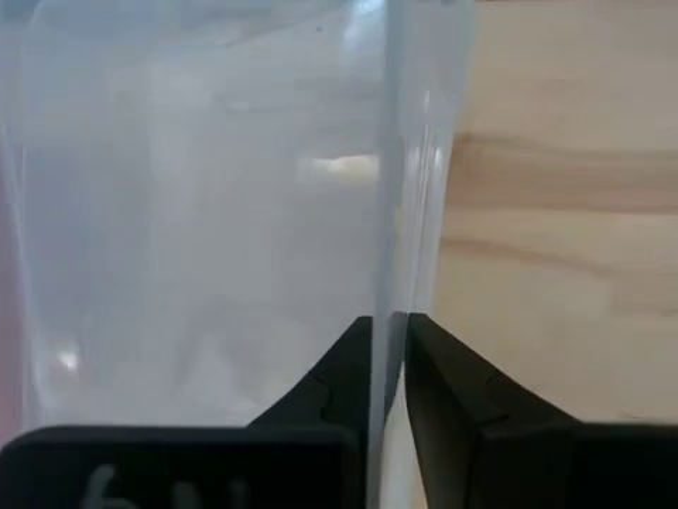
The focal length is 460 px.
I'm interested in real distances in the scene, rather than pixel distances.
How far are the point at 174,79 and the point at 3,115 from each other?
0.115 metres

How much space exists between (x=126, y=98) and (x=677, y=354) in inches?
12.37

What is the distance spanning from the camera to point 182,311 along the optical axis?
0.261 meters

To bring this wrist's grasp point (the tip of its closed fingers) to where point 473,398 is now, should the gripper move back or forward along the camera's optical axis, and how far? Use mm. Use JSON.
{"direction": "back", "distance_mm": 43}

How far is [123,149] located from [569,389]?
0.891 feet

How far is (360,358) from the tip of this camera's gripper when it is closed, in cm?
2.9

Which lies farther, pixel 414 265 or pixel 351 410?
pixel 414 265

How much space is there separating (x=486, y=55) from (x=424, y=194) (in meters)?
0.072

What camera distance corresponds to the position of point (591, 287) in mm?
210

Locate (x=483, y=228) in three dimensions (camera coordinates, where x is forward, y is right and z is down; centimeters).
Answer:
(21.9, 7.0, -1.3)

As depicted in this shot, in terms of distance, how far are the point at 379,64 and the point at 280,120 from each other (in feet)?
0.195

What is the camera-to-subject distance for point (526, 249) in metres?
0.215

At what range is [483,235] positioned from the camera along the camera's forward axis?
219 mm

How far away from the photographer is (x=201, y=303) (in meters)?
0.258

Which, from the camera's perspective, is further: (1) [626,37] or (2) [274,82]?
(2) [274,82]

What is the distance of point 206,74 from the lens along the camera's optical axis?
0.831ft

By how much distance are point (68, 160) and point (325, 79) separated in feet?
0.534

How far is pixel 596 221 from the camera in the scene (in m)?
0.209

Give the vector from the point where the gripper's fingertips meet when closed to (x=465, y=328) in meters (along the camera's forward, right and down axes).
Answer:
(0.113, 0.051, 0.017)

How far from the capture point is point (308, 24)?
0.779 feet

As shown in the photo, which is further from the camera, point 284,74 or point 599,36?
point 284,74

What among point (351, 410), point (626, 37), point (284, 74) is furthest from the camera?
point (284, 74)

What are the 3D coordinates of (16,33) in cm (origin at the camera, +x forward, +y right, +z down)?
(27.3, -19.4, -13.3)

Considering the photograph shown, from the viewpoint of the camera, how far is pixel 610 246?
0.208 m

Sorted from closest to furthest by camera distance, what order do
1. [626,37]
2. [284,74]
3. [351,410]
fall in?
[351,410] < [626,37] < [284,74]

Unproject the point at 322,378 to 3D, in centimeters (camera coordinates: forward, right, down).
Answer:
(7.2, -0.3, 2.0)

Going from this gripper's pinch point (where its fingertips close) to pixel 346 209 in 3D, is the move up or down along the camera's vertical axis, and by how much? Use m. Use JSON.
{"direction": "up", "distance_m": 0.041}
